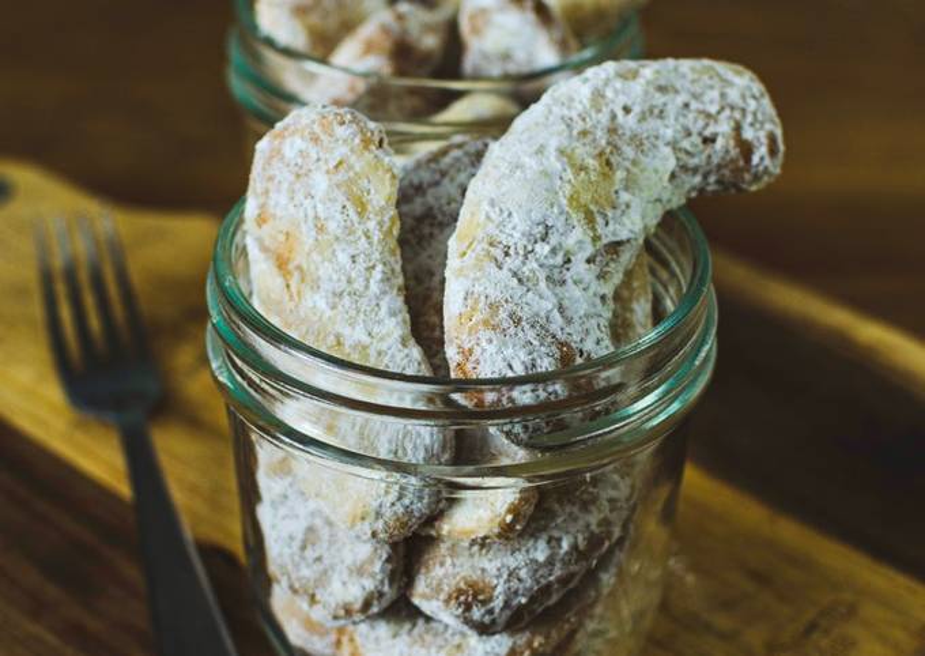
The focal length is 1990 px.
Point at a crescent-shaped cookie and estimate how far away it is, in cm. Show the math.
Pixel: (342, 300)
Edge pixels: (305, 108), (387, 540)
Size in the image = sqrt((387 - 305)^2 + (540 - 108)^2) = 440 px
Actual size ≈ 6.3 cm
Distance from the camera = focal length * actual size / size in the image = 1990 * 6.3 / 440 = 28.5 cm
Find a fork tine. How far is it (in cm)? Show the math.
Pixel: (51, 302)
Edge pixels: (36, 221), (65, 379)
Size in the image = sqrt((65 - 36)^2 + (379 - 221)^2) = 161 px
Actual size ≈ 3.3 cm
Distance from the camera = focal length * actual size / size in the image = 1990 * 3.3 / 161 = 40.8 cm
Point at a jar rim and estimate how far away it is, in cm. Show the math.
Pixel: (554, 444)
Edge pixels: (215, 374), (701, 391)
Size in the image = sqrt((701 - 215)^2 + (391 - 374)^2) = 486 px
Actual size ≈ 7.0 cm
Distance from the camera = focal length * actual size / size in the image = 1990 * 7.0 / 486 = 28.7 cm
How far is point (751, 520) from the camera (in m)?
0.365
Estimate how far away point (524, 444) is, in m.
0.277
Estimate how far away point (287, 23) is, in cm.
37.4
